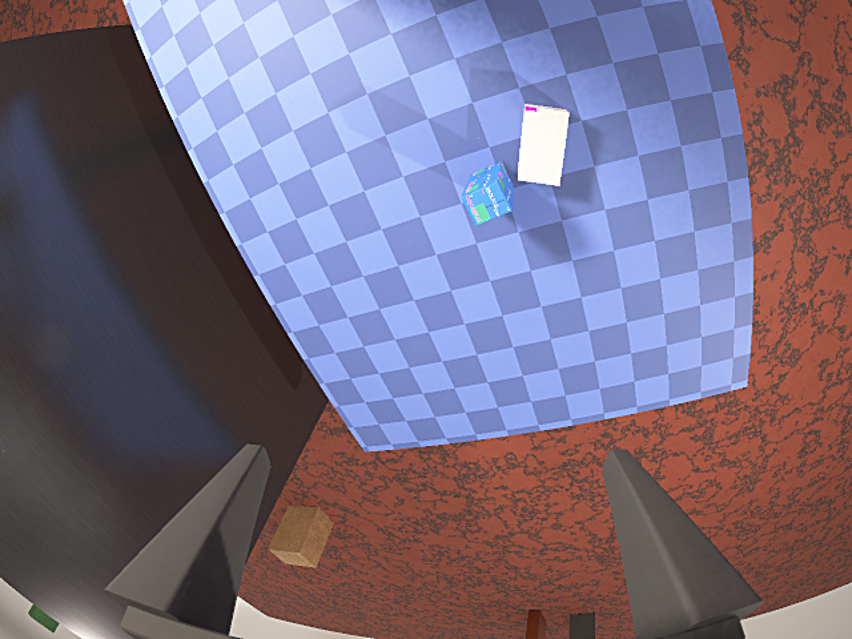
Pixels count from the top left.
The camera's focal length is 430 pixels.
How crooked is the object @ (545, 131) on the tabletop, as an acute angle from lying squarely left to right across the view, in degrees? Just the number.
88
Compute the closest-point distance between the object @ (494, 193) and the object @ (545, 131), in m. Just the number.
0.009
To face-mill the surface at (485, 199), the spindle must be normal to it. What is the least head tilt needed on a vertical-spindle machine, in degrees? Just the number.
0
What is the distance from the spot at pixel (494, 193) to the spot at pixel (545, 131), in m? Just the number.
0.074
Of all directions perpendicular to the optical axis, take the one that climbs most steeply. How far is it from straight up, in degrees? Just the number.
55
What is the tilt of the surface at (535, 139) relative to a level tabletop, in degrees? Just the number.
0
